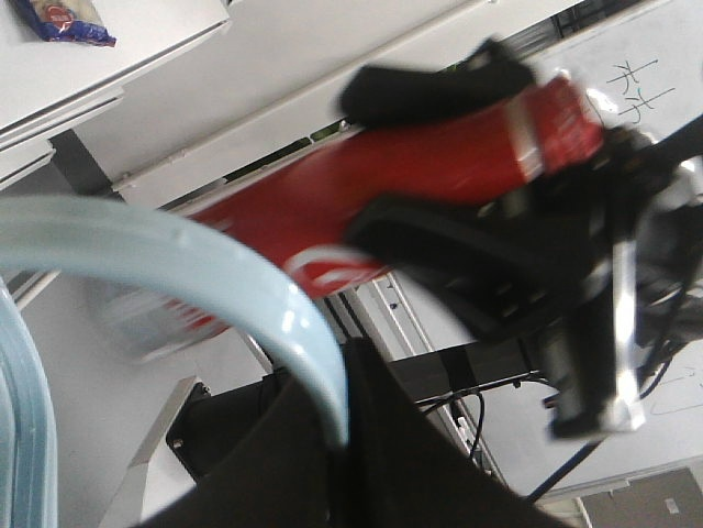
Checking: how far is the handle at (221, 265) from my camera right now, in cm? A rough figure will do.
8 centimetres or so.

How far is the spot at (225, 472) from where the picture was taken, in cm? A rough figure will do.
Close to 7 centimetres.

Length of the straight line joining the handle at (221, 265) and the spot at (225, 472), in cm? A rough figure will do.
~3 centimetres

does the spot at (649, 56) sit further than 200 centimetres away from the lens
No.

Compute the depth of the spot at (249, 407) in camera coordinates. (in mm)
I'd say 494 millimetres.

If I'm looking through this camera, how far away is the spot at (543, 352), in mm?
Around 219 millimetres.

